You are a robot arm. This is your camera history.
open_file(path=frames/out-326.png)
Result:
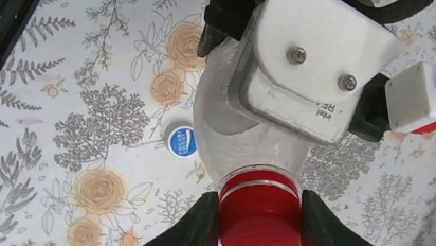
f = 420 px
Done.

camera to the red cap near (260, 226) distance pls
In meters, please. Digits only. 0.142
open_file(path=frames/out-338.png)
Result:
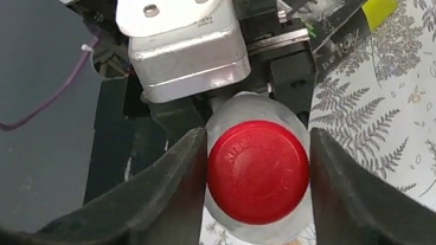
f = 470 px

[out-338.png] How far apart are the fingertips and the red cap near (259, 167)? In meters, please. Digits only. 0.013
